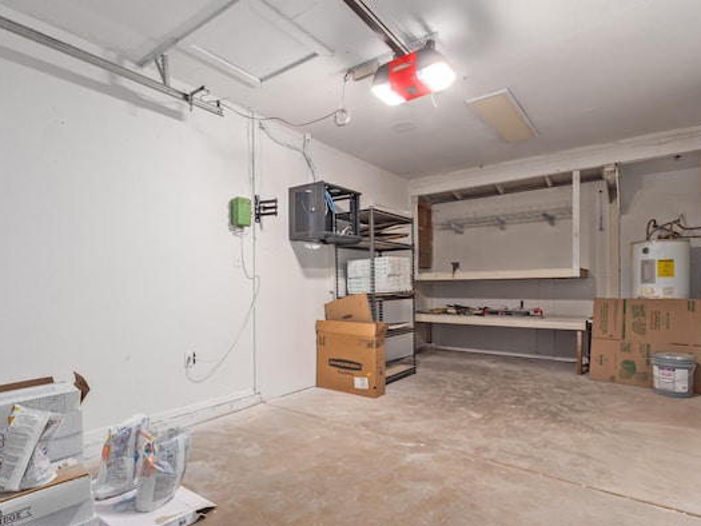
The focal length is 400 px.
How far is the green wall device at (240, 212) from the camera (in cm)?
323.6
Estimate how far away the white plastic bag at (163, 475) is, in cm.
178.5
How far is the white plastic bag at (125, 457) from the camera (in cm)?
188.1
